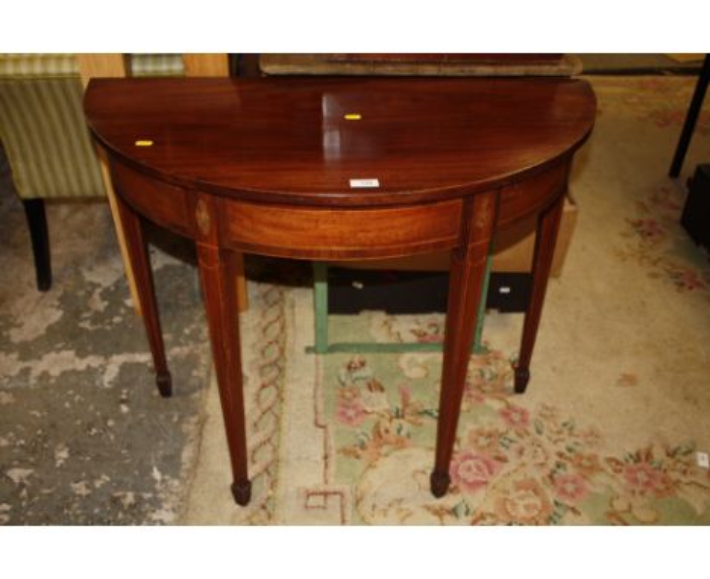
| the half moon table top @ (340, 137) / the table apron @ (325, 223) distance | 0.23 metres. |
| the reeded leg detail @ (460, 325) / the mahogany demi-lune table @ (340, 191) distance | 0.44 metres. |
| true width of the reeded leg detail @ (460, 325) | 0.06 metres. |
| length (the half moon table top @ (340, 137)) | 0.99 metres. |
| the mahogany demi-lune table @ (340, 191) width (real) | 0.88 metres. |
